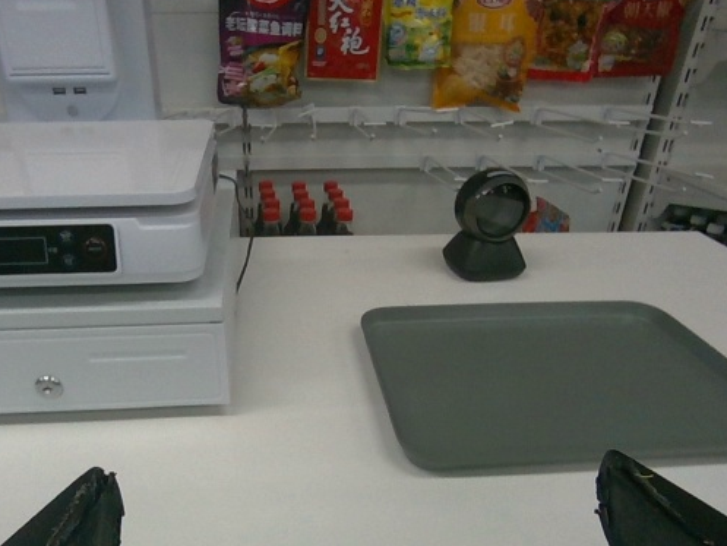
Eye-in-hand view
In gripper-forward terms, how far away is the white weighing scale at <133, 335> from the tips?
336 millimetres in the pointing direction.
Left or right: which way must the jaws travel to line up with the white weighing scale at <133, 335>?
I'm going with left.
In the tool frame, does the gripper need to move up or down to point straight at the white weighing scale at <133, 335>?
You'd move down.
